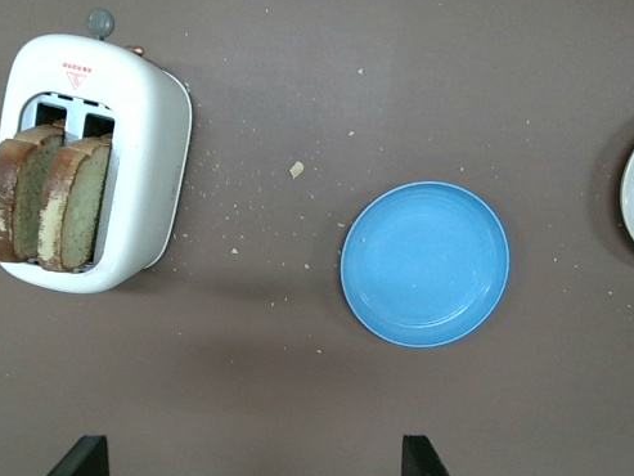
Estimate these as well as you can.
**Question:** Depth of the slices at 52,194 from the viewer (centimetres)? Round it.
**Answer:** 35 cm

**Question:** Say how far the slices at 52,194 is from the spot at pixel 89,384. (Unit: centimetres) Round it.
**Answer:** 35 cm

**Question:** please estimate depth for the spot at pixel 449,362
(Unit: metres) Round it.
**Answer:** 0.63 m

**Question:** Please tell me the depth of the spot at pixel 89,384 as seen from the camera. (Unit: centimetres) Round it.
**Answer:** 61 cm

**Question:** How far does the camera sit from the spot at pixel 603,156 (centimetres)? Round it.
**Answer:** 61 cm

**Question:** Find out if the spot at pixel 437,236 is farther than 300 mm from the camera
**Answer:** yep

